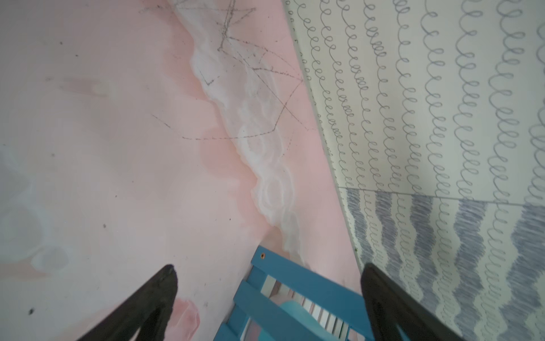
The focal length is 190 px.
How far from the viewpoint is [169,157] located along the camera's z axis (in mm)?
163

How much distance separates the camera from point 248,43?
8.68 inches

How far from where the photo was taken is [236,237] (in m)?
0.209

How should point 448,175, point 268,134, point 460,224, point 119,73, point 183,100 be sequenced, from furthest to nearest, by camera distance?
point 460,224, point 448,175, point 268,134, point 183,100, point 119,73

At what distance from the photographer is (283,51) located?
0.260 metres

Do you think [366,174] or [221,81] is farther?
[366,174]

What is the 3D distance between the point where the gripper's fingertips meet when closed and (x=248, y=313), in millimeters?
130

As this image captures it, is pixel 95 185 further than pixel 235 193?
No

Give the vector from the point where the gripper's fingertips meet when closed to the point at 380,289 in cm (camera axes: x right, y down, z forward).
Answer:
(4.7, -0.2, -1.5)

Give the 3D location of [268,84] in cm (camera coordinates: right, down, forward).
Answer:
(0.0, -9.6, 24.3)

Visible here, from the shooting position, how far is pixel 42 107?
0.115 meters

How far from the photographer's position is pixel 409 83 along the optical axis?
0.244 metres

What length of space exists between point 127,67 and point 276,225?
0.700ft

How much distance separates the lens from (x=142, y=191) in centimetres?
15.0

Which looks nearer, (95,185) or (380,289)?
(380,289)

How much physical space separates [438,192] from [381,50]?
0.212 meters

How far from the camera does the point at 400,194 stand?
12.83 inches

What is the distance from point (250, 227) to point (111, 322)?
0.539ft

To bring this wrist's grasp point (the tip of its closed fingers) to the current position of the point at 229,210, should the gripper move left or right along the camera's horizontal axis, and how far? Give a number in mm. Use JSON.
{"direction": "left", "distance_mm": 42}

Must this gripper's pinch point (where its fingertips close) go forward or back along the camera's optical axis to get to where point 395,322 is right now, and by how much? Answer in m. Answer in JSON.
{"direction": "back", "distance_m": 0.018}

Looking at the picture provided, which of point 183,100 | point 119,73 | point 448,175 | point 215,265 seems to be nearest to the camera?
point 119,73

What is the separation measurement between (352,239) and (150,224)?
0.436 metres

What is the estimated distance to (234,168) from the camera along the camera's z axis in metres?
0.208

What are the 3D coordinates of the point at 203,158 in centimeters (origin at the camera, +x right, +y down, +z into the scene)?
(-6.3, -0.7, 18.4)

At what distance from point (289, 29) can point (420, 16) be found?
6.02 inches

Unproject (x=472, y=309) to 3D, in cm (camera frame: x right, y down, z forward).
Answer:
(37.5, 24.7, 35.1)
